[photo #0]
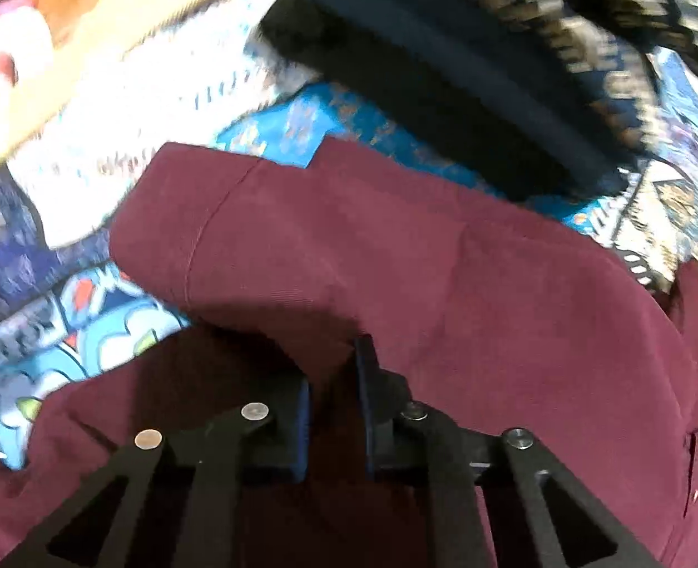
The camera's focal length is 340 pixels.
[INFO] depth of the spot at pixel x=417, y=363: 136 millimetres.
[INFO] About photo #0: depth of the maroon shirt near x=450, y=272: 153 millimetres.
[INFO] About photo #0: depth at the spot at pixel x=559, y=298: 149 millimetres.
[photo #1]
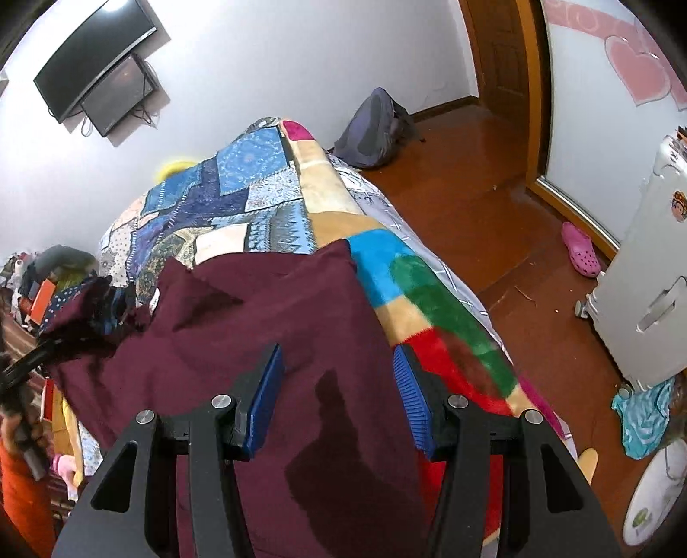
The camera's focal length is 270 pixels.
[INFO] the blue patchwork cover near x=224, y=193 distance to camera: 596 millimetres.
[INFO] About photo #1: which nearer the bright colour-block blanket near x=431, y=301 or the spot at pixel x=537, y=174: The bright colour-block blanket near x=431, y=301.
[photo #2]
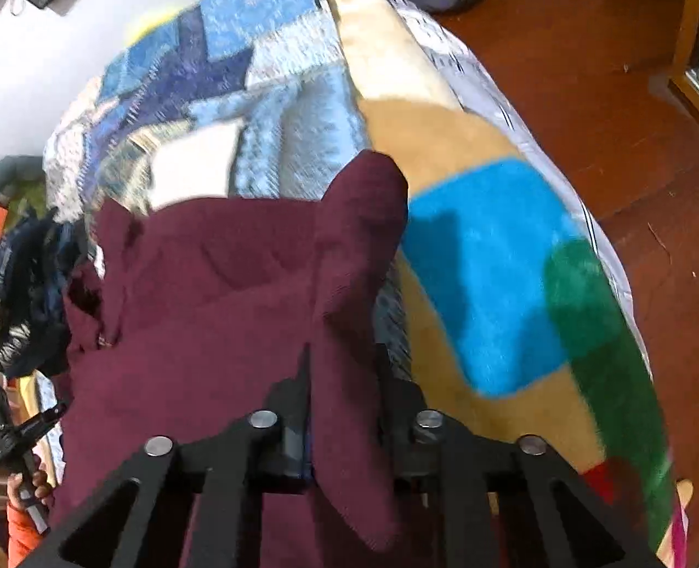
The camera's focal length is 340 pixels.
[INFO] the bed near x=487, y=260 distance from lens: 138 millimetres.
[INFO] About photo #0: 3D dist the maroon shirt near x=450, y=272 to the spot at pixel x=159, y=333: 136 millimetres.
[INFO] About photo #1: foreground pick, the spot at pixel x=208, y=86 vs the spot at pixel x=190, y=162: The spot at pixel x=208, y=86.
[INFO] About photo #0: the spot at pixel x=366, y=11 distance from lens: 141 millimetres.
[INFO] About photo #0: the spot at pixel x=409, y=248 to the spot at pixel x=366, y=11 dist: 132 millimetres.
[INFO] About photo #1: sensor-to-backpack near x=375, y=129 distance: 1179 millimetres.
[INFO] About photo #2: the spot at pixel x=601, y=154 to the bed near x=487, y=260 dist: 753 millimetres.
